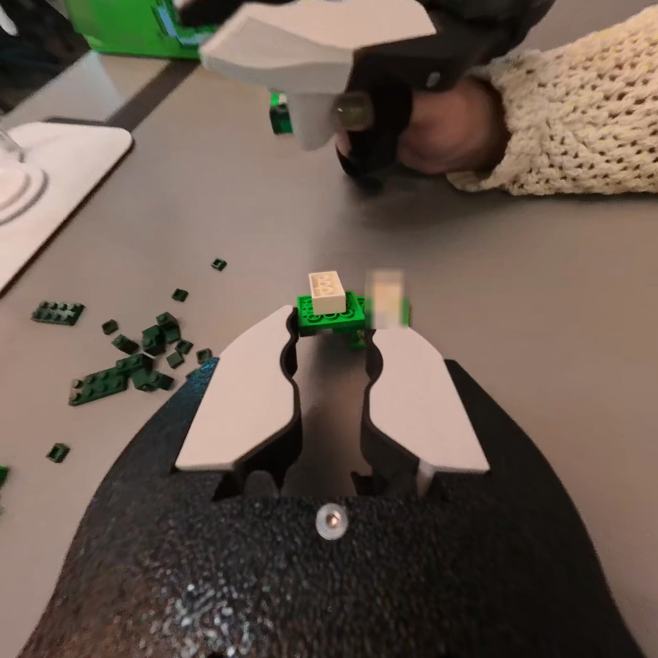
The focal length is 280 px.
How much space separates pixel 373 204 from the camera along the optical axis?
213 millimetres

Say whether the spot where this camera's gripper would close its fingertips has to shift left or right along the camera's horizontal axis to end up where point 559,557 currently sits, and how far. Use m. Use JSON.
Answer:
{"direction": "right", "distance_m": 0.040}

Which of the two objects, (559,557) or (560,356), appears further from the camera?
(560,356)

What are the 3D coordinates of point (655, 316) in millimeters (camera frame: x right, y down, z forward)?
(182, -7, 154)

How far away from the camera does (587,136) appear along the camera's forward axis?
0.554 ft

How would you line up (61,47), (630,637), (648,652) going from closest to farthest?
(630,637) < (648,652) < (61,47)

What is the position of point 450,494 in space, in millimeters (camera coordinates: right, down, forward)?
(25, 34, 58)

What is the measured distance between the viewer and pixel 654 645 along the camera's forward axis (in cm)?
10.2

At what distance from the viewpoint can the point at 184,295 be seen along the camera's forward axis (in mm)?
189

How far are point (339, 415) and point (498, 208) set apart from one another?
18.4 centimetres

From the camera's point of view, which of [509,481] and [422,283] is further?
[422,283]

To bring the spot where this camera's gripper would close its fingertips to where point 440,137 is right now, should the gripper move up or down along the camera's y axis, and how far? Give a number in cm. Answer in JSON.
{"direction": "up", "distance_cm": 11.0}

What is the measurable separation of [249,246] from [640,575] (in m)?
0.262

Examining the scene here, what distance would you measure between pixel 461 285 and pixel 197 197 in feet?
0.731

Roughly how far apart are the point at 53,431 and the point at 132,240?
0.144m

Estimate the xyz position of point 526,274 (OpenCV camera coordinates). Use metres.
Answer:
(0.124, -0.034, 0.174)

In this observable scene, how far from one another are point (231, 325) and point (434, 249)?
145mm

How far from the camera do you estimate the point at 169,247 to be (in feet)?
0.699

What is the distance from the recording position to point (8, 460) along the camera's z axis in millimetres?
154

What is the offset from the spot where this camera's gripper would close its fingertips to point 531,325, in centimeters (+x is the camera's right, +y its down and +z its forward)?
(11.6, 0.7, 1.5)

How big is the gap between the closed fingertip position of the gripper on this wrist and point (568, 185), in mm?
188

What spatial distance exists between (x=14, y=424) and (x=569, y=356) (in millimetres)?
318

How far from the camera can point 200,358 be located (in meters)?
0.168

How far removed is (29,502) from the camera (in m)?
0.143

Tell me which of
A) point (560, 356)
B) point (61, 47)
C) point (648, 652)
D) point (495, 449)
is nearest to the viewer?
point (495, 449)

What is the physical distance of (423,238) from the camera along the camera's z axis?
0.637ft

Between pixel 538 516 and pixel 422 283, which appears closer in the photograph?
pixel 538 516
